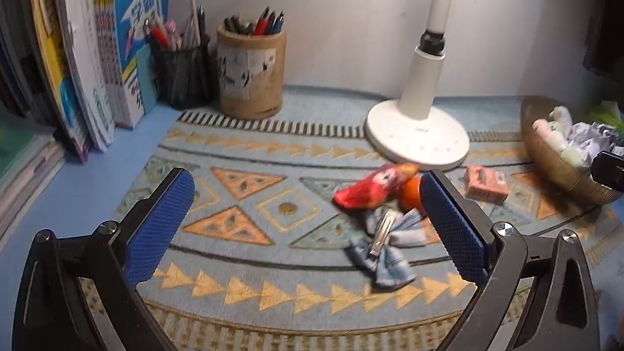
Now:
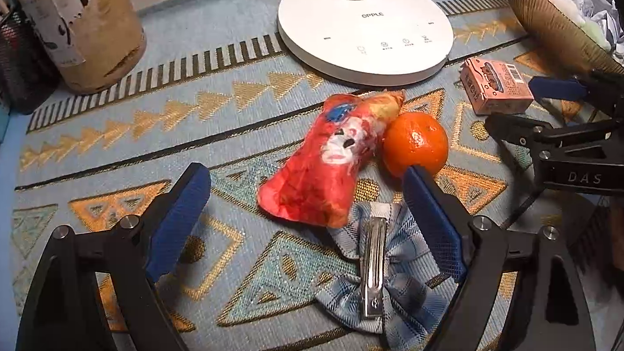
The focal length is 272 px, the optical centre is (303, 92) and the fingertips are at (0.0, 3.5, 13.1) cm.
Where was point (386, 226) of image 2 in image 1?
[393, 220]
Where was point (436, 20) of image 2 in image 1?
[460, 141]
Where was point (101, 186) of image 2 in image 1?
[240, 167]
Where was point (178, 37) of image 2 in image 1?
[303, 110]
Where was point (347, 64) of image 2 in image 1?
[397, 151]
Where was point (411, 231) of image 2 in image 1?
[409, 229]
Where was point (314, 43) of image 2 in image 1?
[383, 137]
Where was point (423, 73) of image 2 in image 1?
[439, 166]
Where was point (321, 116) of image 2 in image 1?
[376, 171]
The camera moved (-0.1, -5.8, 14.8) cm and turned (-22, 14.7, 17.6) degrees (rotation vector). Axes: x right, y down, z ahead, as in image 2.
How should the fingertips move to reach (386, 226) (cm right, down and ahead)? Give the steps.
In image 1: (393, 220)
Lens distortion: large, but it has little effect on this depth
Corrected for the turn = (393, 220) rotated by (22, -14.7, -17.6) degrees = (331, 86)
Shift in y = 86 - 226 = -140 px
Pixels from centre = 86 - 92 = -6 px
Depth = (focal length · move down - pixels from centre · move ahead) / shift = (272 · (-5.8) - (-6) · 14.8) / (-140) = (-1577.6 - (-88.8)) / (-140) = -1488.8 / (-140) = 10.6 cm
Right of the camera ≈ 3.7 cm
Down from the camera ≈ 6.0 cm
Offset = (right, down, depth) - fingertips = (3.7, 6.0, 10.6) - (0.0, 3.5, 13.1) = (3.7, 2.5, -2.5) cm
Is that point where the fingertips would close? maybe
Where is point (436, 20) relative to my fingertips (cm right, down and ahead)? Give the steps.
In image 1: (460, 141)
Lens distortion: too large to triangulate
Depth ≈ 22.0 cm
Right of the camera ≈ 12.0 cm
Down from the camera ≈ -6.5 cm
Offset = (right, down, depth) - fingertips = (12.0, -6.5, 22.0) - (0.0, 3.5, 13.1) = (12.0, -10.0, 8.9) cm
Is that point where the fingertips would close? no
